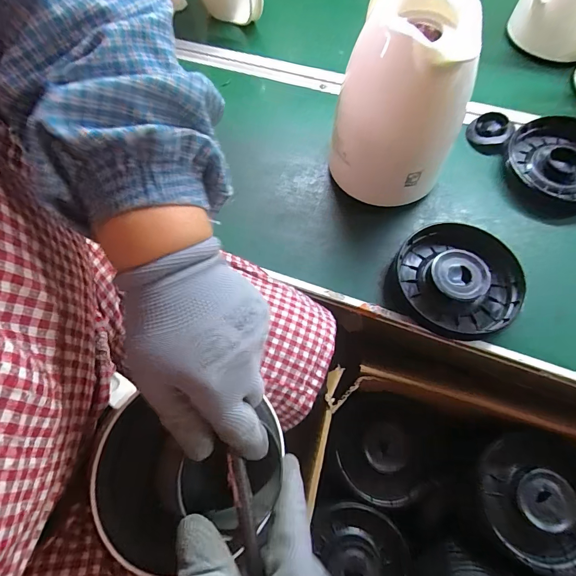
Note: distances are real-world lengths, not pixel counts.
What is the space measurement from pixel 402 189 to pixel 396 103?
0.333 feet

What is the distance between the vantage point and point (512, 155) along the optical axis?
0.49 meters

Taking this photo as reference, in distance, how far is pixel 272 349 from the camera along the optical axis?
339mm

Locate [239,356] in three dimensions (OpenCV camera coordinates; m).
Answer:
(-0.028, 0.039, 0.204)

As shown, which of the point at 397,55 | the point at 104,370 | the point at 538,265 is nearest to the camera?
the point at 104,370

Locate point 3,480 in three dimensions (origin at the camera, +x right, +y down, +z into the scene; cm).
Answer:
(-13.0, 8.8, 16.3)

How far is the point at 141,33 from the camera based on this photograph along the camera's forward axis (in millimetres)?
189

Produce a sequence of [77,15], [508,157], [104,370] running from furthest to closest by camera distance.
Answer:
[508,157], [104,370], [77,15]

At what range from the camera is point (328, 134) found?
0.53 m

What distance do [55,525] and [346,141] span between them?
0.47 metres

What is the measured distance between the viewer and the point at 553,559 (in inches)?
15.54

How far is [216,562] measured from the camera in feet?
0.66

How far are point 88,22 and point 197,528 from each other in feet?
0.91

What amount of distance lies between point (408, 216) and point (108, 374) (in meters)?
0.39

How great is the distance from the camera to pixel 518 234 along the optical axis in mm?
449

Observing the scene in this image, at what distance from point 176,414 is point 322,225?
0.33 m

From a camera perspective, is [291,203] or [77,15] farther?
[291,203]

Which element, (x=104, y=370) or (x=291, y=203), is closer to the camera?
(x=104, y=370)

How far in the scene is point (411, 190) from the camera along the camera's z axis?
0.43 meters

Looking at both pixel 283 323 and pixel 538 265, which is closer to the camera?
pixel 283 323

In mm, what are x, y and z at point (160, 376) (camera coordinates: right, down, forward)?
(-71, 50, 200)

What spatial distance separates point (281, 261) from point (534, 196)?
341 mm

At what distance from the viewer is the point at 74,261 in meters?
0.25
